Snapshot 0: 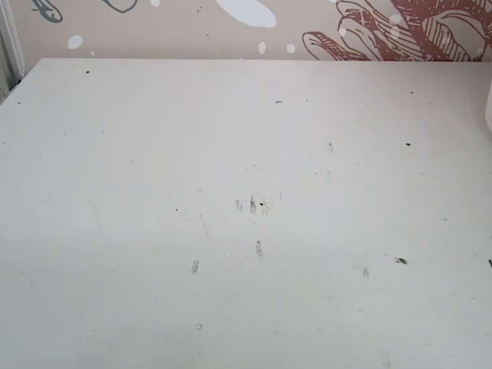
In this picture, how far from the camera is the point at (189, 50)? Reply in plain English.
The estimated depth of the point at (189, 50) from the camera is 48.4 cm.

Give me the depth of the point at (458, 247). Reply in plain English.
Looking through the camera, the point at (458, 247) is about 27.7 cm away.

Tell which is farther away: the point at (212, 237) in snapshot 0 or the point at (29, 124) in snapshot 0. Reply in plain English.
Of the two, the point at (212, 237) in snapshot 0 and the point at (29, 124) in snapshot 0, the farther is the point at (29, 124) in snapshot 0.

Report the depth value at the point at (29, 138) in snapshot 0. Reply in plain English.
The z-distance from the camera to the point at (29, 138) in snapshot 0 is 36.7 cm.

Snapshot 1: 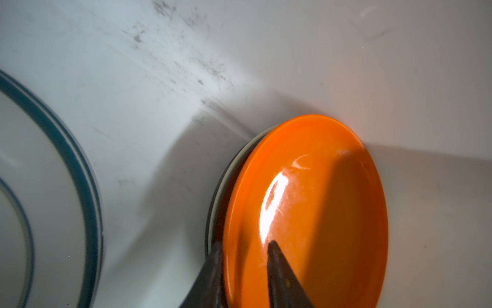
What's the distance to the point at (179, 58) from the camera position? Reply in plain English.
Looking through the camera, the point at (179, 58) is about 12.7 cm away.

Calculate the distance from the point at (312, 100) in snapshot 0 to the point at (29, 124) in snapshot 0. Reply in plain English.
The point at (312, 100) in snapshot 0 and the point at (29, 124) in snapshot 0 sit about 25.0 cm from each other.

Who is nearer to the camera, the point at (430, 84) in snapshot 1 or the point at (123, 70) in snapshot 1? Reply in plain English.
The point at (430, 84) in snapshot 1 and the point at (123, 70) in snapshot 1 differ in depth, and the closer of them is the point at (430, 84) in snapshot 1.

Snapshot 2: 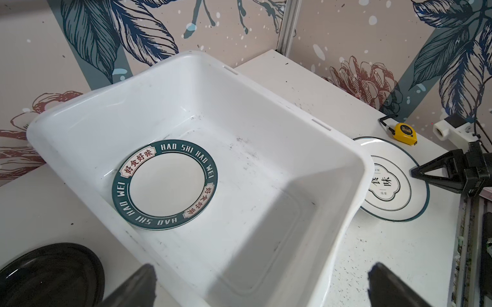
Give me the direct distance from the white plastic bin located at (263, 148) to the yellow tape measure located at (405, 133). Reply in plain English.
The estimated distance from the yellow tape measure located at (405, 133) to the white plastic bin located at (263, 148) is 42.1 cm.

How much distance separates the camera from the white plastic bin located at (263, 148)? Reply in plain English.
The estimated depth of the white plastic bin located at (263, 148) from the camera is 47.8 cm.

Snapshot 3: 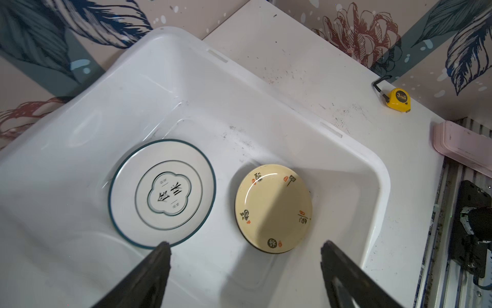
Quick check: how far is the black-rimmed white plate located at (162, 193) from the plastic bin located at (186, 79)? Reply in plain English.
Going straight from the black-rimmed white plate located at (162, 193) to the plastic bin located at (186, 79) covers 20.9 cm.

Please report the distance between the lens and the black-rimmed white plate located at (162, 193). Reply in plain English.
From the look of it, the black-rimmed white plate located at (162, 193) is 32.0 cm from the camera.

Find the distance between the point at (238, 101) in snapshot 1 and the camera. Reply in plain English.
The point at (238, 101) in snapshot 1 has a depth from the camera of 14.3 cm.

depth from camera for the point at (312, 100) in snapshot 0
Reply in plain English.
From the lens, the point at (312, 100) in snapshot 0 is about 40.9 cm away.

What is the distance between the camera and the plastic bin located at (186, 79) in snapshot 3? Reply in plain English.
The scene depth at the plastic bin located at (186, 79) in snapshot 3 is 34.2 cm.

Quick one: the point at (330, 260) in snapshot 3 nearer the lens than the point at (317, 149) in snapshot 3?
yes

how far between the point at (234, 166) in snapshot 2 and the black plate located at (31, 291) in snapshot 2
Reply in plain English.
The actual distance between the point at (234, 166) in snapshot 2 and the black plate located at (31, 291) in snapshot 2 is close to 34.5 cm.

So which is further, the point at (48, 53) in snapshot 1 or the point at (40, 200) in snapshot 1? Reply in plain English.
Of the two, the point at (48, 53) in snapshot 1 and the point at (40, 200) in snapshot 1, the farther is the point at (48, 53) in snapshot 1.

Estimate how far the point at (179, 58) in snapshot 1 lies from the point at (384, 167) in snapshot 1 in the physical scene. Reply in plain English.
The point at (384, 167) in snapshot 1 and the point at (179, 58) in snapshot 1 sit about 19.0 cm from each other.

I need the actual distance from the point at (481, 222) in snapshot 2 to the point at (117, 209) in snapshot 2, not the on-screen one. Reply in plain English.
Going straight from the point at (481, 222) in snapshot 2 to the point at (117, 209) in snapshot 2 covers 74.8 cm.

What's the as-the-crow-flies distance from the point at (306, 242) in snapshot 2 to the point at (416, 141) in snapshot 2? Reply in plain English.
Between the point at (306, 242) in snapshot 2 and the point at (416, 141) in snapshot 2, the distance is 44.5 cm.

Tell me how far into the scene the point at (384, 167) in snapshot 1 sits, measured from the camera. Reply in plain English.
Measured from the camera, the point at (384, 167) in snapshot 1 is 15.4 cm away.

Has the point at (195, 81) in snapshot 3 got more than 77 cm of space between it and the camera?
no

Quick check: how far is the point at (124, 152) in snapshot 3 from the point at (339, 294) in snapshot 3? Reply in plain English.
distance from the point at (124, 152) in snapshot 3 to the point at (339, 294) in snapshot 3 is roughly 37.5 cm

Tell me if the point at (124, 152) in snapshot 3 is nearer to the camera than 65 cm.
yes

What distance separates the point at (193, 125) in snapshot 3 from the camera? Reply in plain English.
The point at (193, 125) in snapshot 3 lies at roughly 38.9 cm from the camera.

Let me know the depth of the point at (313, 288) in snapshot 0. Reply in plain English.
The camera is separated from the point at (313, 288) in snapshot 0 by 25.7 cm.

